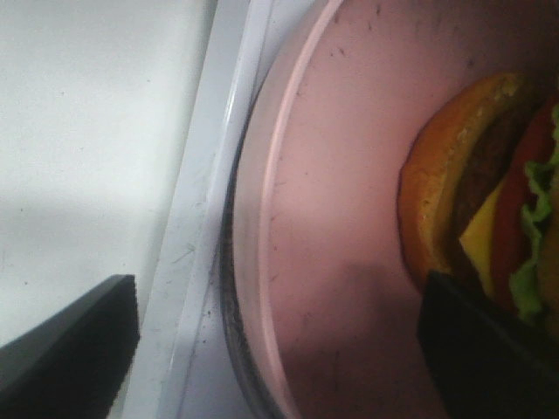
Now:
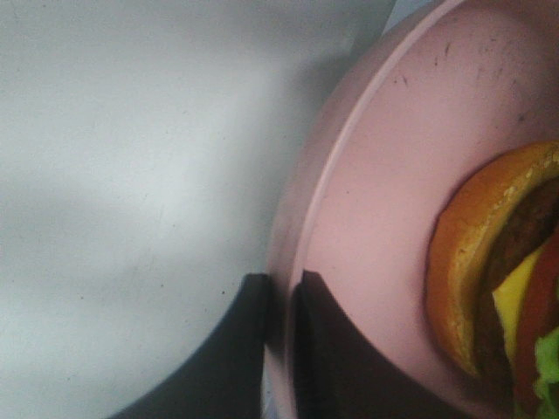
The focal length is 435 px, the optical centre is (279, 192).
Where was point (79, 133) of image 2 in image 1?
out of view
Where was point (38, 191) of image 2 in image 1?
out of view
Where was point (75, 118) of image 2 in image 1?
out of view
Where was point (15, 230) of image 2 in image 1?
out of view
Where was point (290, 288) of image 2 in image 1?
moved
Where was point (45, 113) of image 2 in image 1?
out of view
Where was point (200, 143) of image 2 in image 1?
[27, 110]
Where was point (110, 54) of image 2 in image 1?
out of view
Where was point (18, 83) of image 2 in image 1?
out of view
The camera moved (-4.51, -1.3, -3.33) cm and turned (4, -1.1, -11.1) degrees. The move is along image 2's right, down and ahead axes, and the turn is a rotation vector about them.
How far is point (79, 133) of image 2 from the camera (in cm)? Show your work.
Match in image 1: out of view, so can't triangulate
Depth: about 16.7 cm
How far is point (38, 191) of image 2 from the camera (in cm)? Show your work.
Match in image 1: out of view, so can't triangulate
Depth: about 16.4 cm
